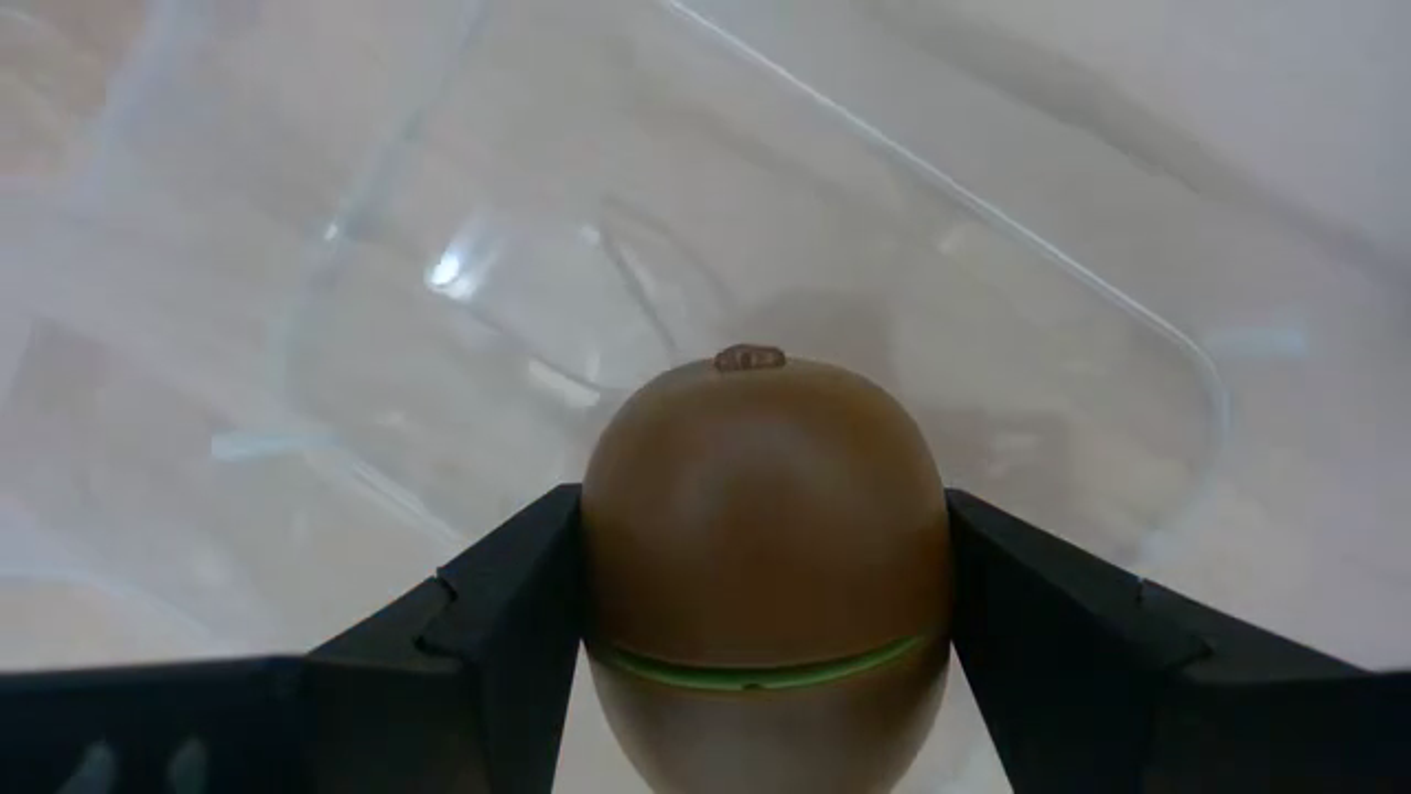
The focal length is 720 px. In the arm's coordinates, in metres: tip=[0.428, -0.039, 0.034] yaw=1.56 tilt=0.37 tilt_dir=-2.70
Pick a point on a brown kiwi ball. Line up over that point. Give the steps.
Brown kiwi ball: pixel (766, 519)
Going straight down, the gripper lands at: (777, 528)
Gap right in the picture ≈ 0.001 m
Gap up in the picture ≈ 0.006 m
Picture right, in the arm's axes = (cos(yaw), sin(yaw)) = (cos(1.56), sin(1.56)) = (0.011, 1.000)
Picture up, in the arm's axes = (-sin(yaw), cos(yaw)) = (-1.000, 0.011)
Move = gap right × picture right + gap up × picture up = 0.001 × (0.011, 1.000) + 0.006 × (-1.000, 0.011) = (-0.006, 0.001) m
New position = tip + move = (0.428, -0.039) + (-0.006, 0.001) = (0.422, -0.038) m
Distance to move = √((-0.006)² + 0.001²) = 0.006 m
Already lined up (within 0.02 m)? 0.006 < 0.02, so yes
